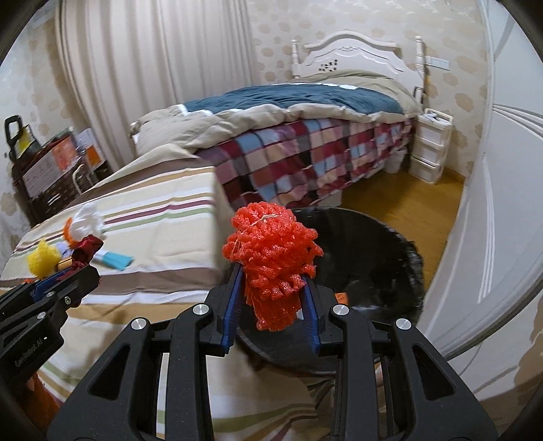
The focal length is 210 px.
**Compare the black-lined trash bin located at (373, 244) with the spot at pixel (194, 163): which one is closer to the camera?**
the black-lined trash bin located at (373, 244)

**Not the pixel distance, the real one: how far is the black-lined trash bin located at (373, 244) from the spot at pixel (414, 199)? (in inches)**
roughly 49.1 inches

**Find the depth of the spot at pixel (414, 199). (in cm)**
roughly 123.6 centimeters

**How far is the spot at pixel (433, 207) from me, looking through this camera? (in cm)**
roughly 115.2 centimeters

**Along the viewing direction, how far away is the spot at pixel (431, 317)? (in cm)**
roughly 39.4 centimeters

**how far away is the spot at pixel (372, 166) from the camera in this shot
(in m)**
roughly 1.077 meters

